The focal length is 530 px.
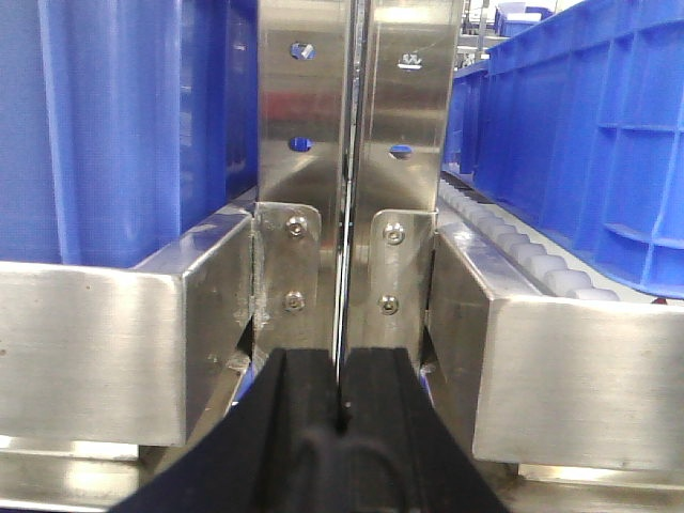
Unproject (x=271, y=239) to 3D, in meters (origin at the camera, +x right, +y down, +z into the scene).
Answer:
(-0.032, 0.004, 0.306)

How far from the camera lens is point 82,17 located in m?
0.204

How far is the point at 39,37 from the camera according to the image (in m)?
0.202

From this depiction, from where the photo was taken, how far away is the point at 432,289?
326 millimetres

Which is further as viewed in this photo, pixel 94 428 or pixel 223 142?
pixel 223 142

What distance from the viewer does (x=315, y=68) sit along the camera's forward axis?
0.270m

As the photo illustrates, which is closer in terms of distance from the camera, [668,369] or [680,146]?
[668,369]

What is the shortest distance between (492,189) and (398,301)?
0.277 meters

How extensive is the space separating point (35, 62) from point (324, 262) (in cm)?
17.7

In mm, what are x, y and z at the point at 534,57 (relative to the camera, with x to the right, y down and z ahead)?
(163, -138, 417)

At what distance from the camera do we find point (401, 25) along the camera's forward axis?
0.263 meters

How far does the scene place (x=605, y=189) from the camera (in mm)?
290

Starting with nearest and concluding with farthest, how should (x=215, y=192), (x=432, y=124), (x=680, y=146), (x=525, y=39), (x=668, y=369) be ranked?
(x=668, y=369) → (x=680, y=146) → (x=432, y=124) → (x=215, y=192) → (x=525, y=39)

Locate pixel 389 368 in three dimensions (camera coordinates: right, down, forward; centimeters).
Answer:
(1.2, 2.5, 9.9)

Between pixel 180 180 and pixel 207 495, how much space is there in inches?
8.96

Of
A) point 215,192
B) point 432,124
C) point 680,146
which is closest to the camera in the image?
point 680,146

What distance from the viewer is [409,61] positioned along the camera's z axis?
270mm

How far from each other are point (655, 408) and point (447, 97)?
168 millimetres

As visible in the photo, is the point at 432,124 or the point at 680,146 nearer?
the point at 680,146

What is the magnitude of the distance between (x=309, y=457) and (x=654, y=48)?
267 mm

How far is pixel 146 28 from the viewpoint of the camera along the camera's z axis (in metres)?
0.231

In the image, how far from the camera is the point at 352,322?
1.082ft

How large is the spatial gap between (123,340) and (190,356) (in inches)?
1.01
